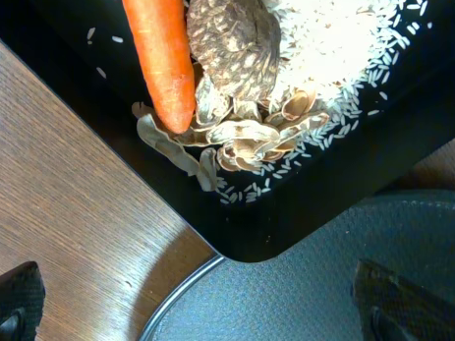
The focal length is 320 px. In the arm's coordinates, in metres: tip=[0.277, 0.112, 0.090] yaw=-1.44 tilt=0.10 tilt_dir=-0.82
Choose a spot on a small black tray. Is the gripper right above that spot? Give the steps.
Small black tray: pixel (435, 96)
Going straight down, the gripper lands at: (185, 165)
Error right in the picture ~ 0.130 m
Error up in the picture ~ 0.039 m
Picture right, in the arm's axes = (cos(yaw), sin(yaw)) = (cos(-1.44), sin(-1.44)) = (0.130, -0.991)
Picture up, in the arm's axes = (-sin(yaw), cos(yaw)) = (0.991, 0.130)
Move = error right * picture right + error up * picture up = 0.130 * (0.130, -0.991) + 0.039 * (0.991, 0.130) = (0.056, -0.124) m
New position = tip + move = (0.277, 0.112) + (0.056, -0.124) = (0.333, -0.012) m
Distance to move = sqrt(0.056**2 + (-0.124)**2) = 0.136 m
Lined up (within 0.02 m)? 0.136 >= 0.02, so no
